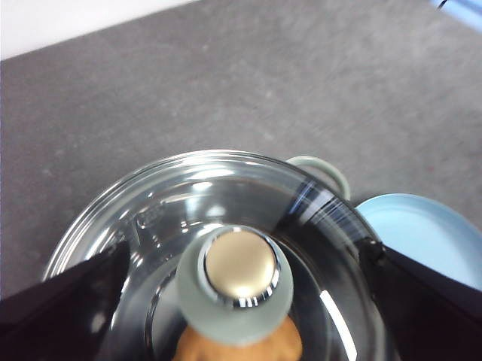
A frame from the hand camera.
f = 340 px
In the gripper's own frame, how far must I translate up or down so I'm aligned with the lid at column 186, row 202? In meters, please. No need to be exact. Down 0.05 meters
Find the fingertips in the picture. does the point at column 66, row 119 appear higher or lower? Higher
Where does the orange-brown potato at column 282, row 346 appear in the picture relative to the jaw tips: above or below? Below
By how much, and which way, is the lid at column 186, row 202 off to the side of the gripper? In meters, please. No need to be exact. Left 0.05 meters
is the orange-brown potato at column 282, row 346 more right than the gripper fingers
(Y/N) Y
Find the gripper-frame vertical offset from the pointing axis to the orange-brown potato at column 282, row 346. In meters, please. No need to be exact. Down 0.13 meters
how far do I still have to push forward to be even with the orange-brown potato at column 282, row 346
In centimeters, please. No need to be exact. Approx. 8 centimeters
